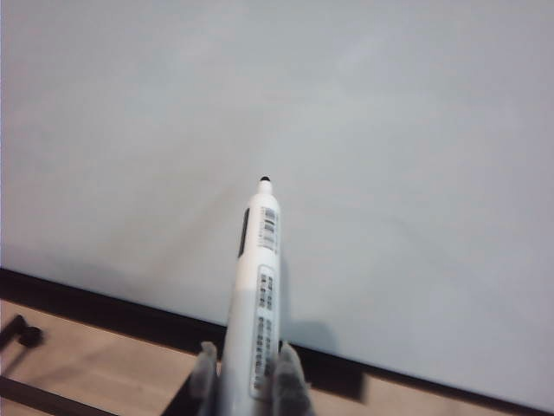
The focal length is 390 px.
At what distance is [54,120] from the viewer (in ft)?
1.682

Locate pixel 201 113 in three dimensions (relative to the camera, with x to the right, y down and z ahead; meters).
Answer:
(-0.089, -0.103, 0.435)

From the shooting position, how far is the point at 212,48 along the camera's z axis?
414 millimetres

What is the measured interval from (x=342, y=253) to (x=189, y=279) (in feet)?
0.601

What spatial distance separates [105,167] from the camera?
0.484 metres

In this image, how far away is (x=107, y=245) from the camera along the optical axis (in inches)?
18.30

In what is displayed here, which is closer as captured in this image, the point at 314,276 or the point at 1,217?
the point at 314,276

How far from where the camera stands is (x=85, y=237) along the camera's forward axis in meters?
0.474

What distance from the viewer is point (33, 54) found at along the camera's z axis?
1.574 feet

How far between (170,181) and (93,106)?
0.142m

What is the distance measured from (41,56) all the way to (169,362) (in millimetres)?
391

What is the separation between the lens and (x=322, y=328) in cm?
36.4

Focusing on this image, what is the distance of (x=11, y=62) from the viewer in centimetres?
49.6

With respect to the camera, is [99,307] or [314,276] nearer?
[314,276]

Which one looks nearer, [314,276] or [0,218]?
[314,276]

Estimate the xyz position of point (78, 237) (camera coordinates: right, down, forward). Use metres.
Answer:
(-0.245, 0.037, 0.476)

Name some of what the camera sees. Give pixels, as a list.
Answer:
- pen (258,287)

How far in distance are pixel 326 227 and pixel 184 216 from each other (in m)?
0.177
